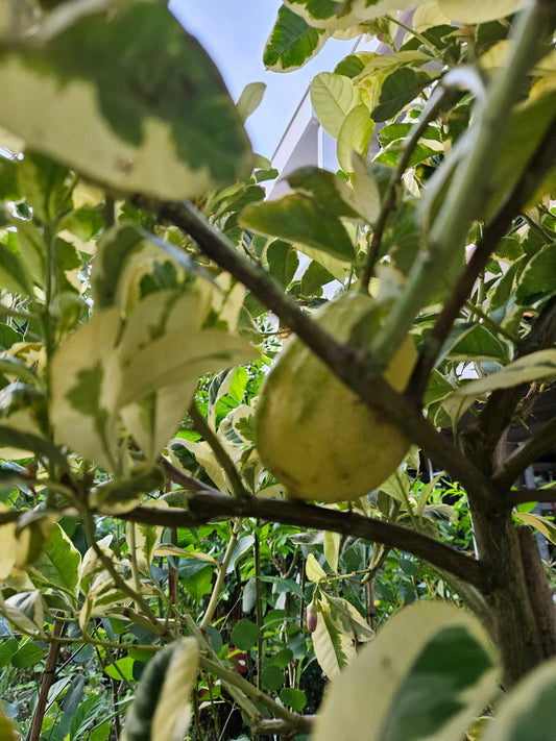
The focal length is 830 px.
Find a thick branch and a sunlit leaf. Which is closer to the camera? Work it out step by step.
Thick branch: at (321, 523), depth ≈ 40.8 cm
Sunlit leaf: at (58, 563), depth ≈ 64.1 cm
Compare the depths: 40.8 < 64.1
Closer: thick branch
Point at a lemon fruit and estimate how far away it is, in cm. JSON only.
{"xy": [328, 418], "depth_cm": 38.1}
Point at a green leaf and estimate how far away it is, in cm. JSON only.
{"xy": [88, 390], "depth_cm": 34.2}
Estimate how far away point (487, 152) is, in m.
0.265
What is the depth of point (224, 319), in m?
0.421
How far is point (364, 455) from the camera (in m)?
0.384
